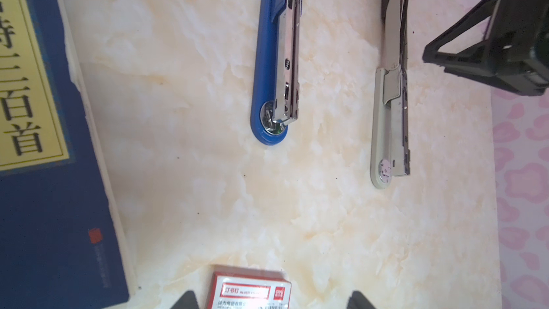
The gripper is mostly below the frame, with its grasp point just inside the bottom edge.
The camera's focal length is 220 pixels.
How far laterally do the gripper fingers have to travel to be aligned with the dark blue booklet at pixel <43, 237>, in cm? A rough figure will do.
11 centimeters to the left, approximately.
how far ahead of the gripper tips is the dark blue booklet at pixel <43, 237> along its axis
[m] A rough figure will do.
The dark blue booklet at pixel <43, 237>: 0.03 meters.
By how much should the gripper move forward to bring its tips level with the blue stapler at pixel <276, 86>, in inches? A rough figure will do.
6 inches along the approach axis.
